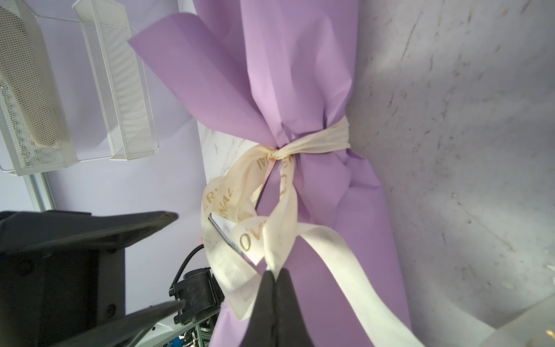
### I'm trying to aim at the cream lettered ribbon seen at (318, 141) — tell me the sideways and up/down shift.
Right: 1.2 in; up: 1.8 in

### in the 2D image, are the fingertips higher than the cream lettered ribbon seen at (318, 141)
No

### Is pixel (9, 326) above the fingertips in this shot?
No

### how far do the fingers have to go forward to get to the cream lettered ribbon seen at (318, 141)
2.1 in

